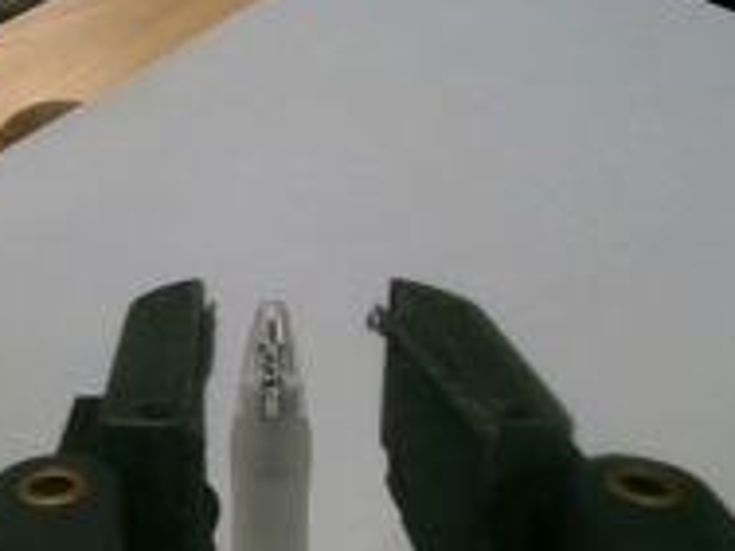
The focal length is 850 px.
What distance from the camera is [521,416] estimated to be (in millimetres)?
78

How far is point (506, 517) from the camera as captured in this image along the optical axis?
0.078 m

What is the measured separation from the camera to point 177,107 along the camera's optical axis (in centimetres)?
32.7

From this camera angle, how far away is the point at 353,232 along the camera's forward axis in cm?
29.5

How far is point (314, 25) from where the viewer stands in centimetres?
37.5

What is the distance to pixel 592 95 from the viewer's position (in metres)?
0.363

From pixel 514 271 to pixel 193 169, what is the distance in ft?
0.383

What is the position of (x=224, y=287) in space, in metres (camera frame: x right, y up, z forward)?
(-0.046, -0.004, 0.271)

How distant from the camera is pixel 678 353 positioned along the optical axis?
0.915 feet

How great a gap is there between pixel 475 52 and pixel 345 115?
0.237 ft

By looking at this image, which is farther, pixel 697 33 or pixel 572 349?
pixel 697 33

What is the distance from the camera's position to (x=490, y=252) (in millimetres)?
298

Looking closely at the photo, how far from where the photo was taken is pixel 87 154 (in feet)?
0.991

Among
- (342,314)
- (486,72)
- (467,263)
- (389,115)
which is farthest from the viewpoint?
(486,72)

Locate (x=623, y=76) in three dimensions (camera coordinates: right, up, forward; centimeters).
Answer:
(10.2, 8.1, 37.4)

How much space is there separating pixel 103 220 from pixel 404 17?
0.176 metres

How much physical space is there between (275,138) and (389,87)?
5.7 centimetres

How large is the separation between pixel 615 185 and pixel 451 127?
2.47 inches

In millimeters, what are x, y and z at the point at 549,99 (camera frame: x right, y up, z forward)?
(70, 70, 358)

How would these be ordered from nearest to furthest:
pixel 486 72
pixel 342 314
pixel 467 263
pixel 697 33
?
pixel 342 314
pixel 467 263
pixel 486 72
pixel 697 33

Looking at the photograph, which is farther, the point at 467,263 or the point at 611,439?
the point at 467,263

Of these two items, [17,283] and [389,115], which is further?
[389,115]

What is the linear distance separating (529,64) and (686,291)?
12.5cm
